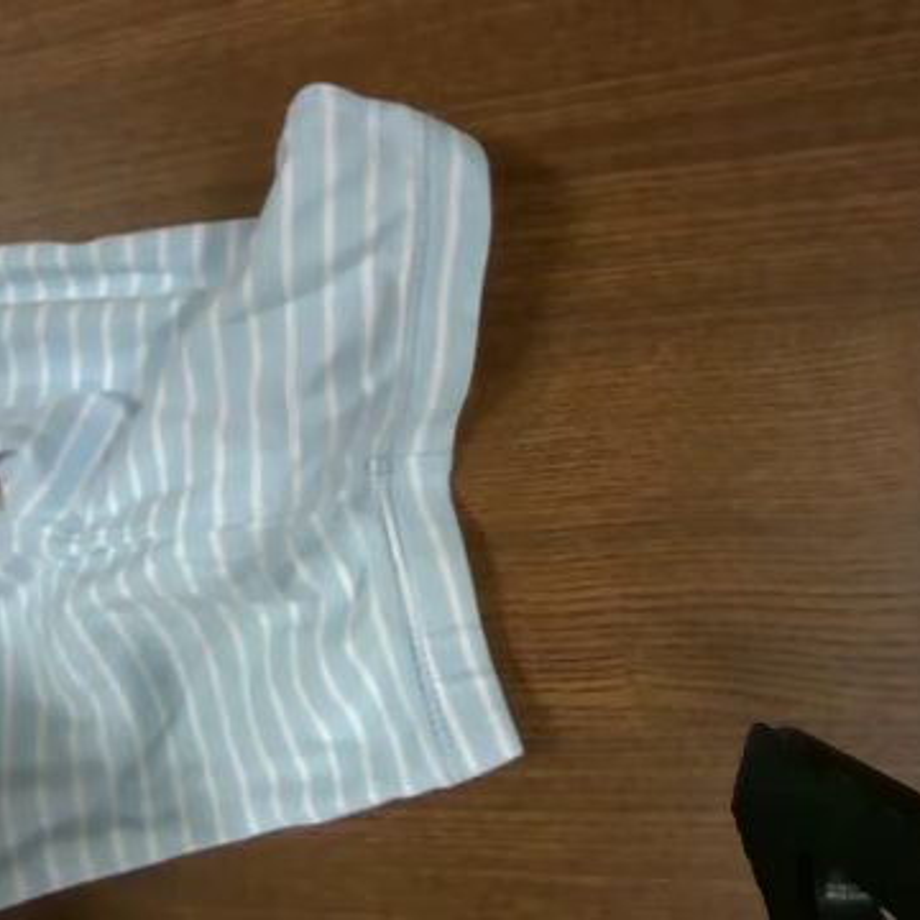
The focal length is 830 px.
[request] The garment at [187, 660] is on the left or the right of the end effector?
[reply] left
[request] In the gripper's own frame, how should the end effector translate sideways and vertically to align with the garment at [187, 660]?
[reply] left 5.1 cm, down 8.5 cm
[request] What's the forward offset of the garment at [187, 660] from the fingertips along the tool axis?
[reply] ~12.6 cm
